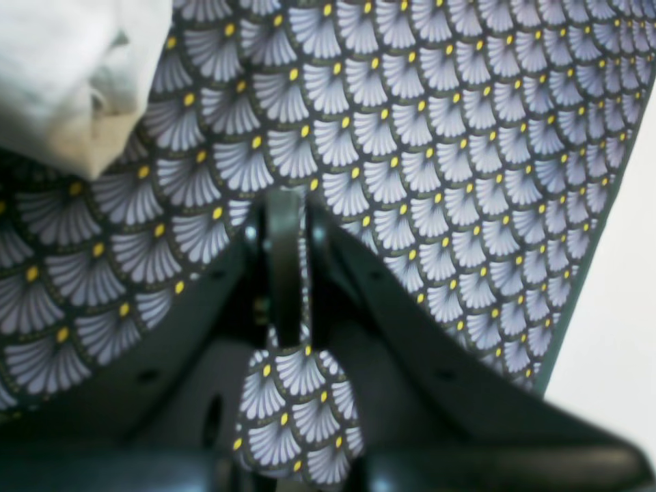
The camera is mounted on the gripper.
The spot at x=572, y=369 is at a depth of 0.307m.
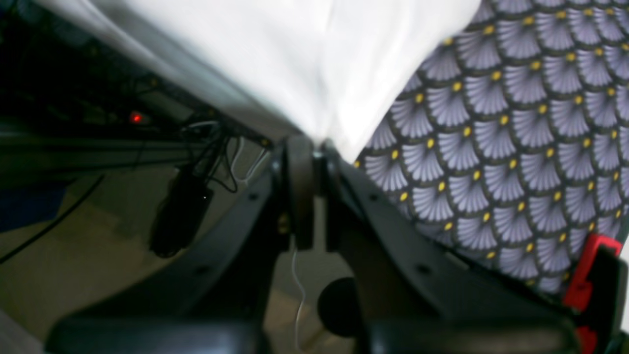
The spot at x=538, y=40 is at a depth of 0.174m.
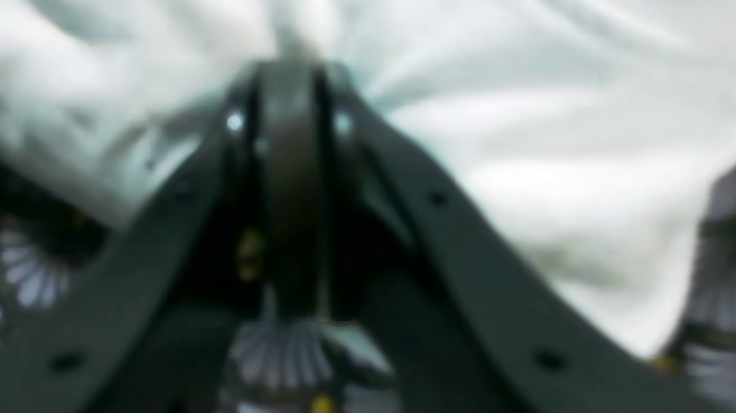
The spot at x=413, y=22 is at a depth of 0.134m.
